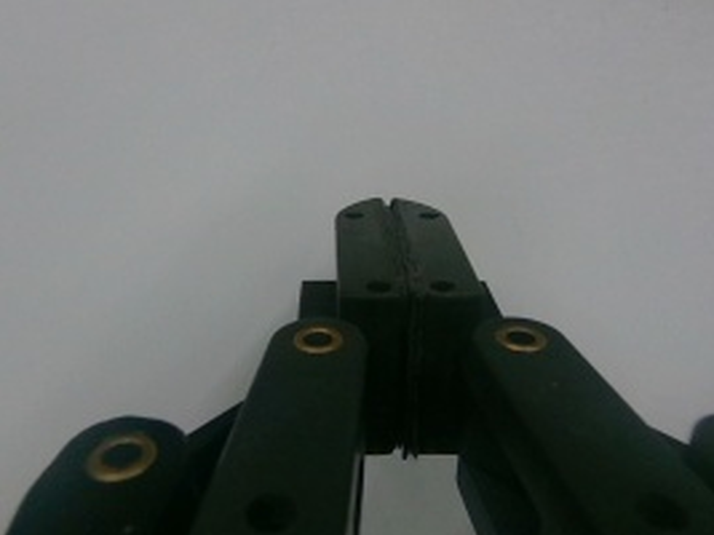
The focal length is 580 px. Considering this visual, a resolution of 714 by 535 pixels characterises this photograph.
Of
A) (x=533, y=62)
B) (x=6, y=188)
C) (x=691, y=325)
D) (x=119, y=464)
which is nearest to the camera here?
(x=119, y=464)

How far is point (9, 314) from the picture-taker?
0.444 ft

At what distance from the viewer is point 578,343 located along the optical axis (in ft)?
0.421

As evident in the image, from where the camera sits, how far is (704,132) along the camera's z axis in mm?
162

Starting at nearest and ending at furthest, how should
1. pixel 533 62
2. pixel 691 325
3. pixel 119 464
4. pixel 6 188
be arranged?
pixel 119 464
pixel 691 325
pixel 6 188
pixel 533 62

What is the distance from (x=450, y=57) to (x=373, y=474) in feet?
0.419

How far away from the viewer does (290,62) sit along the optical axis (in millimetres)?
181

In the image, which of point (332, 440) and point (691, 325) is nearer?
point (332, 440)

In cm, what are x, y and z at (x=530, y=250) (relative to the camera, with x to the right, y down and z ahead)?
(4.2, -0.4, 14.2)

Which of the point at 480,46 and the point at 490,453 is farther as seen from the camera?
the point at 480,46

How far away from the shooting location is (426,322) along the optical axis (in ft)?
0.263

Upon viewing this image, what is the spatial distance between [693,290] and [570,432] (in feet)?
0.308

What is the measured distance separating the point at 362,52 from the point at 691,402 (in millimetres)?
133

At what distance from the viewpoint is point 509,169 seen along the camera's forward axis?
0.511 ft

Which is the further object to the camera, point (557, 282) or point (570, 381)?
point (557, 282)

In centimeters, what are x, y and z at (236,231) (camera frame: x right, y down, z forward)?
(-3.0, -0.9, 14.7)

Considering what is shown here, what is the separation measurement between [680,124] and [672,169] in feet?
0.060

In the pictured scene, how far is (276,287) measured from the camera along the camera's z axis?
0.452ft

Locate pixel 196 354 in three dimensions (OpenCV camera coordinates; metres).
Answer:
(-0.036, 0.019, 0.129)

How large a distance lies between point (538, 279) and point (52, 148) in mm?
137

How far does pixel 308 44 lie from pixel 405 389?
0.137m

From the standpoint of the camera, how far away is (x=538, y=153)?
159 mm

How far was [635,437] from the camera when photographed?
0.060m
